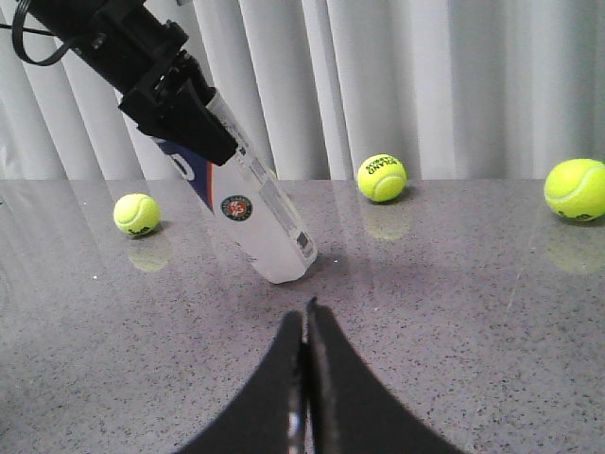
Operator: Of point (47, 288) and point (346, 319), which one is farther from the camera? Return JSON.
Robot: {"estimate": "point (47, 288)"}
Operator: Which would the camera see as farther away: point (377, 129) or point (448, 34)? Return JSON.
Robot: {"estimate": "point (377, 129)"}
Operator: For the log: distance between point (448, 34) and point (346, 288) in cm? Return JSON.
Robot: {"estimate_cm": 37.4}
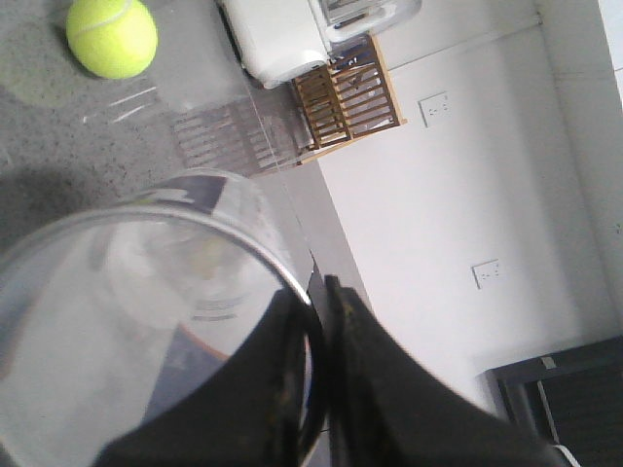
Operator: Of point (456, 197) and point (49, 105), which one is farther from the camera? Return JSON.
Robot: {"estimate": "point (456, 197)"}
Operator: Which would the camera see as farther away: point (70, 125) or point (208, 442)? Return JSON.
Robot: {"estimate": "point (70, 125)"}
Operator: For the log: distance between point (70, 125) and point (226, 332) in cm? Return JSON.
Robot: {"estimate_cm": 23.3}
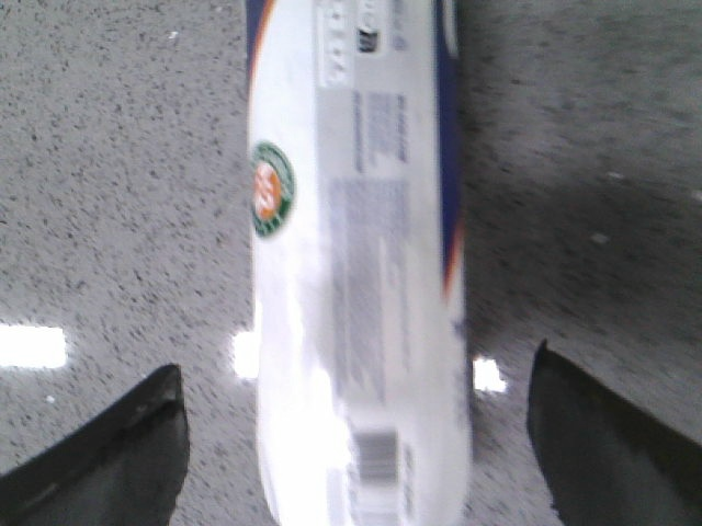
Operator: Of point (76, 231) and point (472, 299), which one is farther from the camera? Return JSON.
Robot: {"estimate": "point (76, 231)"}
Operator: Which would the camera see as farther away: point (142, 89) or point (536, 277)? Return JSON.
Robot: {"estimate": "point (142, 89)"}
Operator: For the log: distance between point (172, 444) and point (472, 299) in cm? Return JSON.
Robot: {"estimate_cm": 14.3}
